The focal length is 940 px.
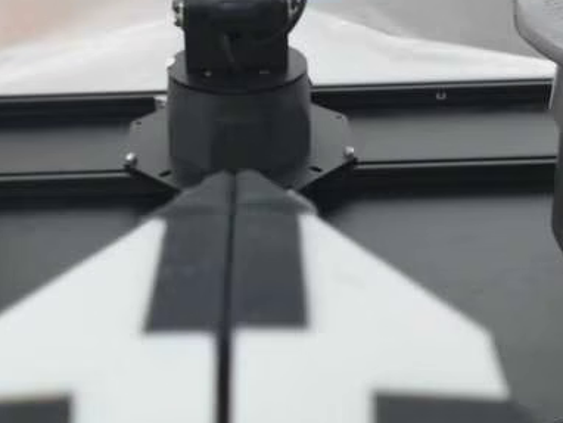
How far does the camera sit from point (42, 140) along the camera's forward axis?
0.896 m

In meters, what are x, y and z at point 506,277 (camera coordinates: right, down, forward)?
(0.162, 0.048, 0.690)

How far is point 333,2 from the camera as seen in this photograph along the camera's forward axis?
3.502 ft

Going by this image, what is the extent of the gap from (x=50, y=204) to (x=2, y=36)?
308 mm

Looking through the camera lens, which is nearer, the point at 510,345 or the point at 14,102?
the point at 510,345

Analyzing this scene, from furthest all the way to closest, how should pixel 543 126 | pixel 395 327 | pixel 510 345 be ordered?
pixel 543 126
pixel 510 345
pixel 395 327

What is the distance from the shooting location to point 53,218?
30.01 inches

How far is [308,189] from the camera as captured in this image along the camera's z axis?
2.530 ft

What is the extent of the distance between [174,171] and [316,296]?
2.239ft

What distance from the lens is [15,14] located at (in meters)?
0.997

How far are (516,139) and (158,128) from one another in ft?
1.069

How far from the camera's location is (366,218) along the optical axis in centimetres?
76.6

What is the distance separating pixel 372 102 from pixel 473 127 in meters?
0.104

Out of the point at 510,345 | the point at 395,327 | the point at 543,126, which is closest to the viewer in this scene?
the point at 395,327

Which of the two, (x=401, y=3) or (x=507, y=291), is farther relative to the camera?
(x=401, y=3)

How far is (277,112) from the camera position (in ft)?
2.422

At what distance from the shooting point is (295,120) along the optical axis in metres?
0.755

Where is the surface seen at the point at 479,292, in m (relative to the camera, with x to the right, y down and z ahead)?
(0.139, 0.057, 0.672)

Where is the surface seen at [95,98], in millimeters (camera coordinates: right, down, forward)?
(-188, -115, 941)

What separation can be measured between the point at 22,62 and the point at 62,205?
29.8 centimetres

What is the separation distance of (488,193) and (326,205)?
0.455 ft

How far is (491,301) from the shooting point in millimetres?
663
